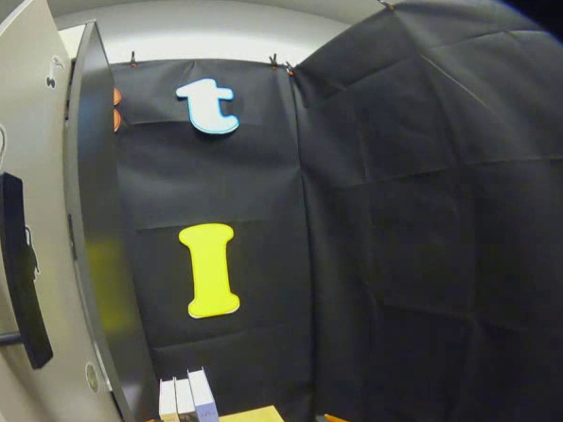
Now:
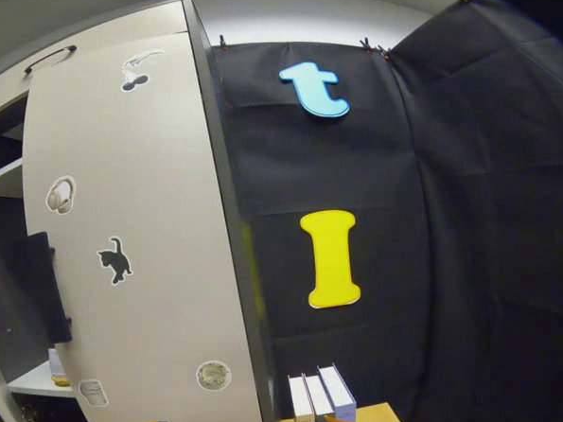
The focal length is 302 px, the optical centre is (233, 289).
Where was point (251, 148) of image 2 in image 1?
[138, 165]
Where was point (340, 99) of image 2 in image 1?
[231, 116]
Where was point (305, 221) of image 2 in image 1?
[183, 235]
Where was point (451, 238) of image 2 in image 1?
[332, 247]
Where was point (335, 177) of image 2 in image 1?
[218, 192]
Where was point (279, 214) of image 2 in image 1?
[159, 228]
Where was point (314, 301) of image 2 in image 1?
[194, 311]
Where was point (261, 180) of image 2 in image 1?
[144, 196]
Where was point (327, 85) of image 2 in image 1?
[222, 102]
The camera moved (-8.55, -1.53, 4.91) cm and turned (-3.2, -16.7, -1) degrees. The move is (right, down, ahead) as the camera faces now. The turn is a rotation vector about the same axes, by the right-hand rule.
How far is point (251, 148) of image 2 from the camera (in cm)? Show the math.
Match in image 1: (138, 165)
Lens distortion: too large to triangulate
Depth by eye: about 72.0 cm
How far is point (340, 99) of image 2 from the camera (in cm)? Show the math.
Match in image 1: (231, 116)
Lens distortion: too large to triangulate
Depth by eye: about 70.8 cm
